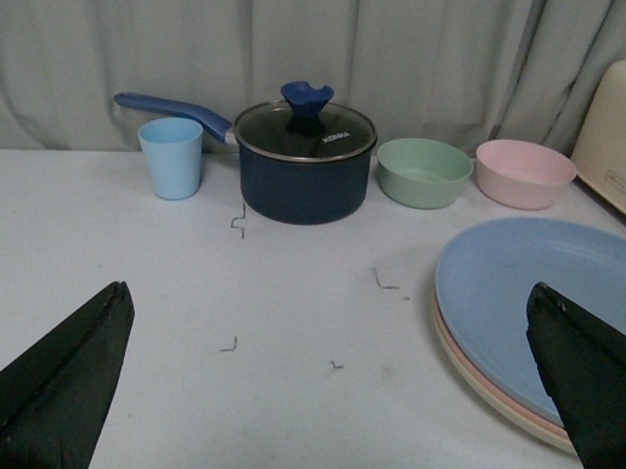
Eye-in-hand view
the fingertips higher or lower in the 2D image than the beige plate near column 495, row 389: higher
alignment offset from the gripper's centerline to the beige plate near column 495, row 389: 0.147 m to the right, 0.226 m down
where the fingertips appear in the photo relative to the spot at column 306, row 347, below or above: above
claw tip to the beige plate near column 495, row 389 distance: 0.306 m
